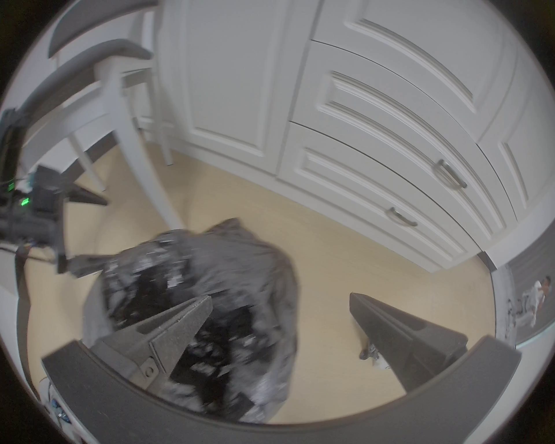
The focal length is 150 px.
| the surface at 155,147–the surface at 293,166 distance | 0.709 m. |
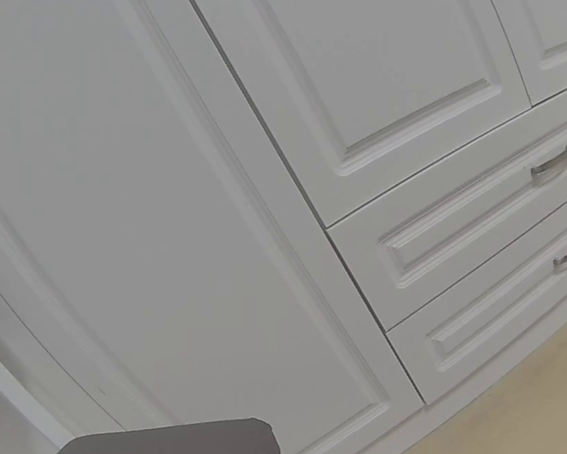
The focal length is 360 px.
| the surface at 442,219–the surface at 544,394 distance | 0.382 m. |
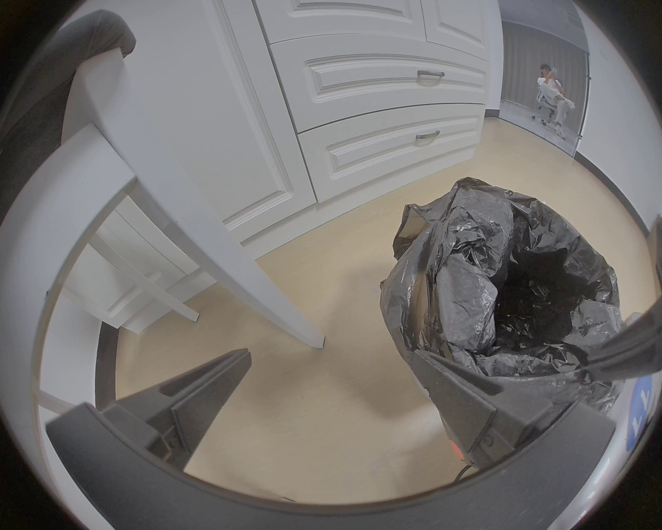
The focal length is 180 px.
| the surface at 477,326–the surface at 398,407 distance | 0.255 m. |
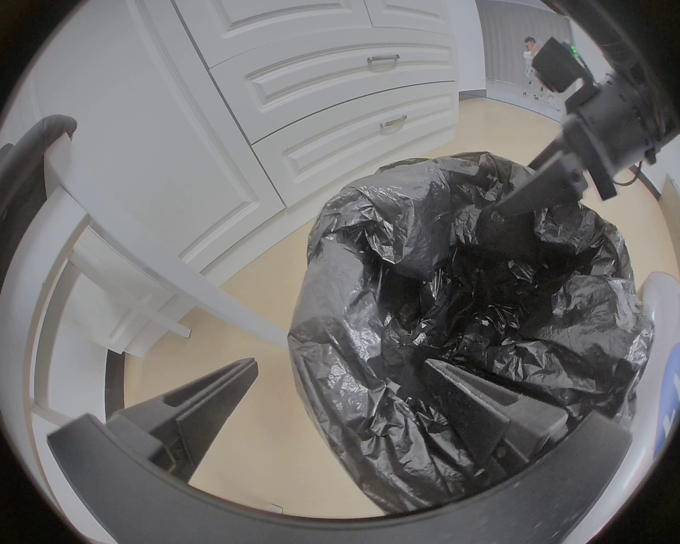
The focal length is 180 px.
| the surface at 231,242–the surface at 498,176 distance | 0.521 m. |
